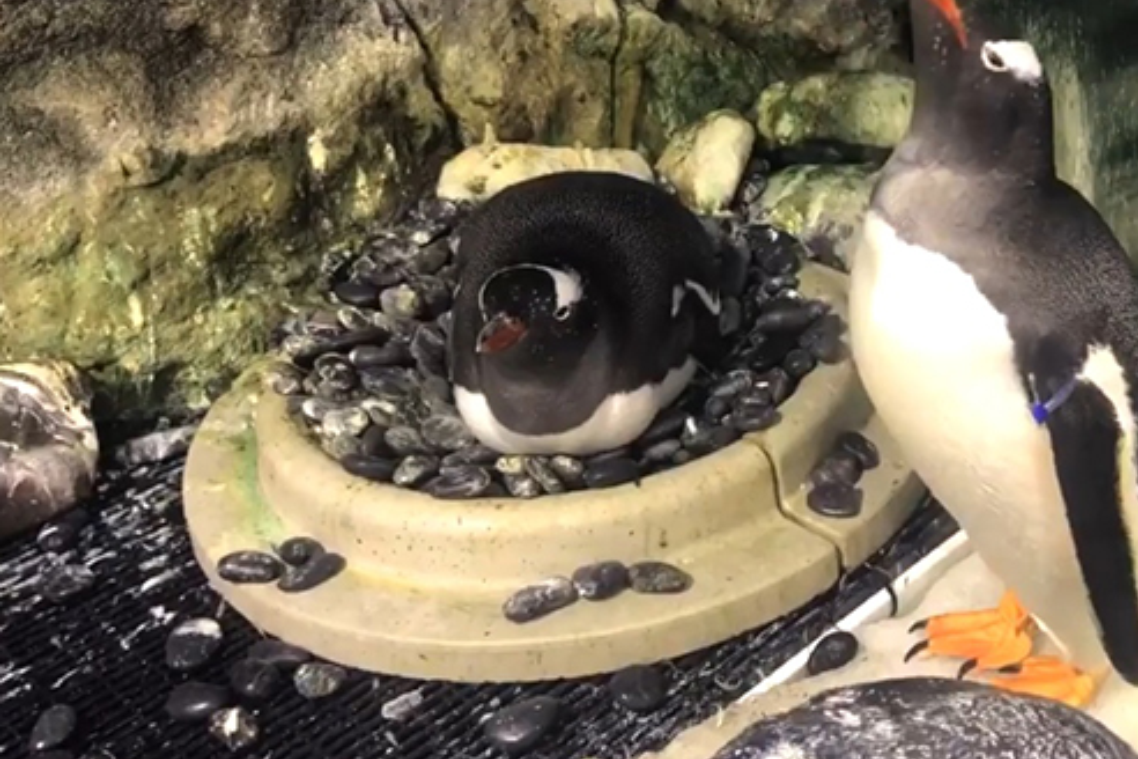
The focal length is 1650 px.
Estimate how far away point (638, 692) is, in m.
1.893
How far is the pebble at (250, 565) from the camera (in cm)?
201.0
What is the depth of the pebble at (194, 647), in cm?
198.1
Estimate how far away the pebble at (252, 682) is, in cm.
191.6
